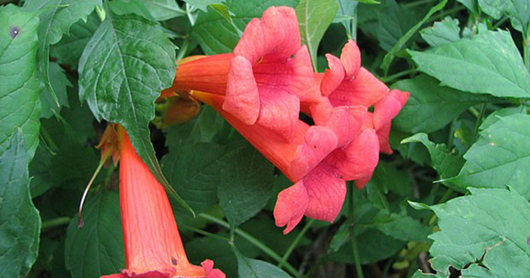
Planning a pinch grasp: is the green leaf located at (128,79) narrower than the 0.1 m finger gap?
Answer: Yes.
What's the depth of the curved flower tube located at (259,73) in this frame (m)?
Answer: About 0.402 m.
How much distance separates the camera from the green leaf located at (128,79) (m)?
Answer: About 0.371 m.
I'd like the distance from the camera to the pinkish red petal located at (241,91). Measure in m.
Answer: About 0.360 m.
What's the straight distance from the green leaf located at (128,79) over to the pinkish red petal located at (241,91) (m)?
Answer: About 0.051 m.
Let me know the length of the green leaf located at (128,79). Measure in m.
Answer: About 0.092 m.
